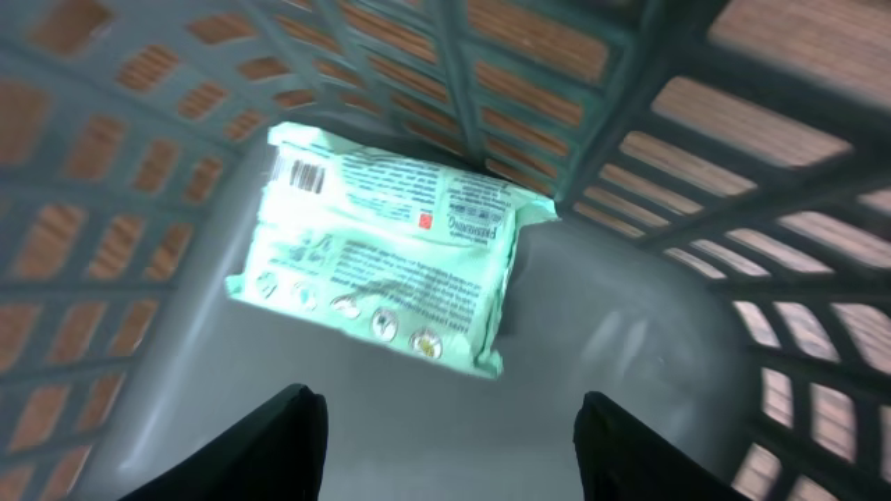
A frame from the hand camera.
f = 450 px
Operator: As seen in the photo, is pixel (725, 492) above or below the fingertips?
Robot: In the photo, pixel (725, 492) is below the fingertips.
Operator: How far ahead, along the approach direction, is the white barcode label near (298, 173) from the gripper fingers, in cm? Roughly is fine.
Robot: The white barcode label near (298, 173) lies ahead of the gripper tips, along the gripper axis, by 12 cm.
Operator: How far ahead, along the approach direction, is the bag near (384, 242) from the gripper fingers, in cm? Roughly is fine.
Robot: The bag near (384, 242) lies ahead of the gripper tips, along the gripper axis, by 9 cm.
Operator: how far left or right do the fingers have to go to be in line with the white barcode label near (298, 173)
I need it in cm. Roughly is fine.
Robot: Laterally, the white barcode label near (298, 173) lies away from the gripper tips by 6 cm left.
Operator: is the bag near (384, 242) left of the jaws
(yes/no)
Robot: Yes.
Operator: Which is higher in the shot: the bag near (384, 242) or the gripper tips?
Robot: In the shot, the bag near (384, 242) appears higher than the gripper tips.
